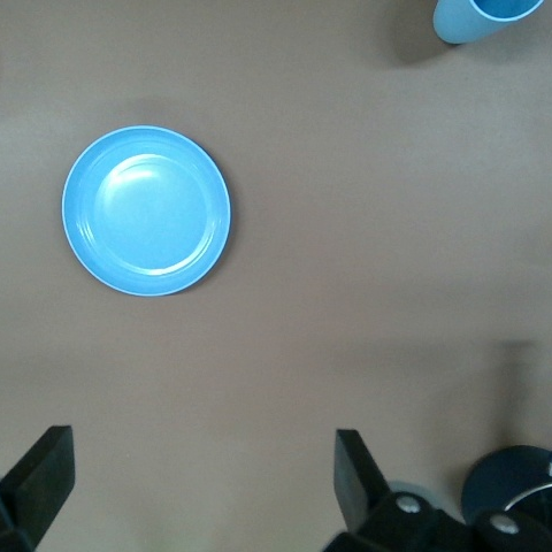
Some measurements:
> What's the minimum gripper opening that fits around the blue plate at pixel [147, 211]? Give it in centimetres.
20.3 centimetres
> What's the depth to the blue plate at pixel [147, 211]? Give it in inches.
21.4 inches
